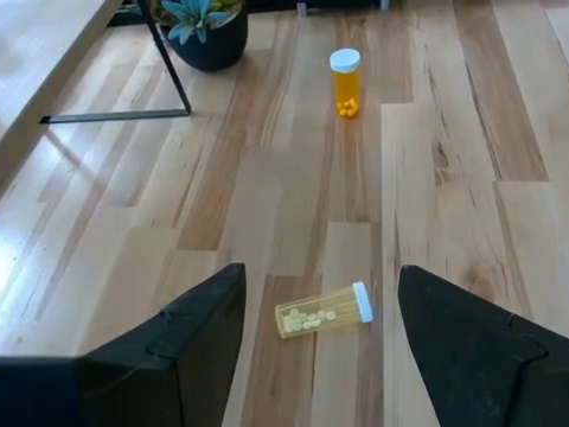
pixel [511, 361] camera range	61 millimeters
farther from lens, pixel [50, 119] or pixel [424, 112]	pixel [50, 119]
camera range to pixel [376, 85]	410 millimeters
pixel [451, 394] depth value	79 millimeters
camera depth of pixel [230, 64]	471 millimeters
pixel [78, 166] depth estimate	417 millimeters
pixel [78, 166] to pixel [451, 394] dist	433 millimeters
